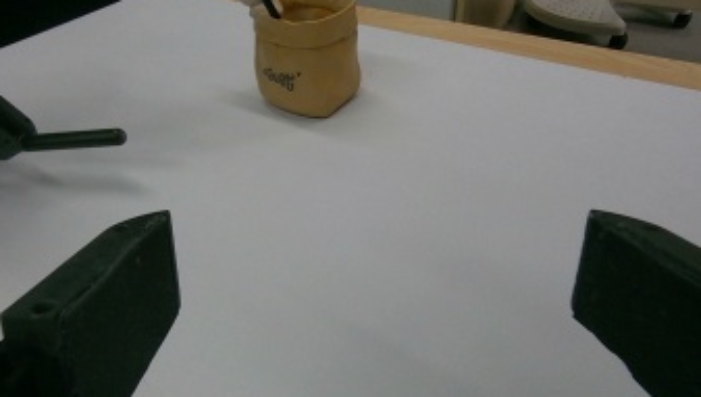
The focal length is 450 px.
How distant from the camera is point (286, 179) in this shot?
0.987ft

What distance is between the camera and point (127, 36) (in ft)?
1.670

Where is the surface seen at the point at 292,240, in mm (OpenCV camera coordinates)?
(-34, 24, 260)

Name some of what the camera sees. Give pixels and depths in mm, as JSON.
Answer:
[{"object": "pen", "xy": [75, 140], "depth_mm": 289}, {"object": "holder", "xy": [306, 50], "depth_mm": 316}]

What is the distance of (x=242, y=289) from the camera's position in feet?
0.771

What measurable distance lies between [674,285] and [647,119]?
0.307m

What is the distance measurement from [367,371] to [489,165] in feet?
0.538

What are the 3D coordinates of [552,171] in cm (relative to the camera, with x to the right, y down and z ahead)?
(12.8, -1.7, 29.2)

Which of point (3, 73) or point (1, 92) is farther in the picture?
point (3, 73)

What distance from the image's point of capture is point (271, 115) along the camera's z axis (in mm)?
363

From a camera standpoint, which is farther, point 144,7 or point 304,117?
point 144,7

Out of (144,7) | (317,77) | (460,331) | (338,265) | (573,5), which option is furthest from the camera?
(573,5)

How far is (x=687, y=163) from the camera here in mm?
291

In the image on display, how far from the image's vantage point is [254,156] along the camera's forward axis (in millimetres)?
321

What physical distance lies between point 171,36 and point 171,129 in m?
0.202

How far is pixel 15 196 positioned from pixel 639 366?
14.23 inches

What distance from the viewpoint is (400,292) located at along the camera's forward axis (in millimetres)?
229

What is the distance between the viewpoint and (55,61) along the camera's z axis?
1.550 ft
